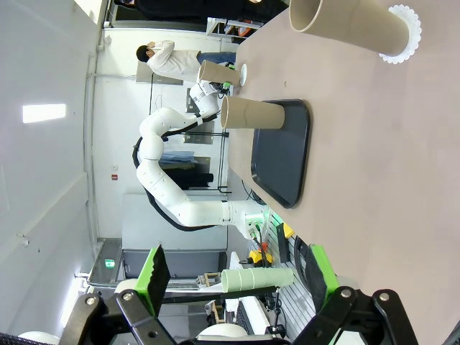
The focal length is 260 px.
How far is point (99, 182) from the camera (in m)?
4.11
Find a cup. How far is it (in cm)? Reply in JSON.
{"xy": [240, 113], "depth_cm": 62.4}
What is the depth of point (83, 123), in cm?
361.5
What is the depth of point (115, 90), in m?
3.86
